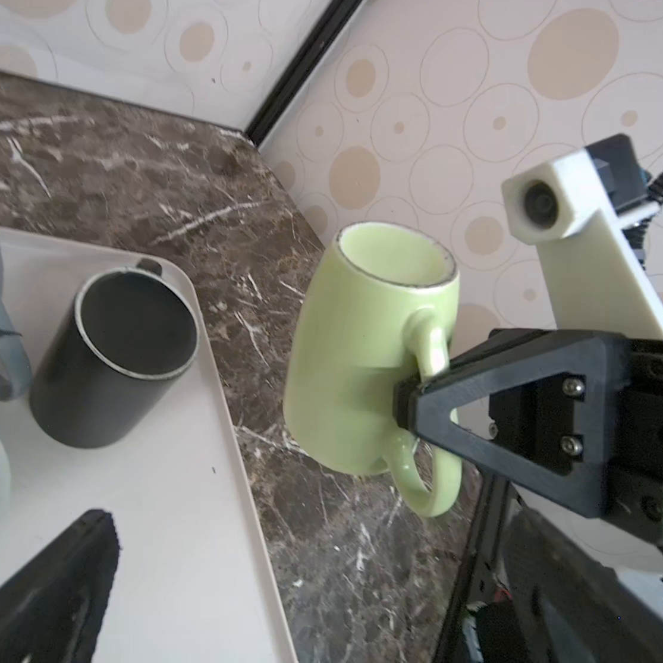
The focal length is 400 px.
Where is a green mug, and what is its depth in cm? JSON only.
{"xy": [380, 304], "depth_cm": 16.0}
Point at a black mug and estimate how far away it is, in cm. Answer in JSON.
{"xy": [126, 342], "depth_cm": 23.7}
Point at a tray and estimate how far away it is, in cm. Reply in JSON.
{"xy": [193, 602], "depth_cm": 27.3}
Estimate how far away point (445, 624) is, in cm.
41.7
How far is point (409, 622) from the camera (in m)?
0.387
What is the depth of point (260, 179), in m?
0.686
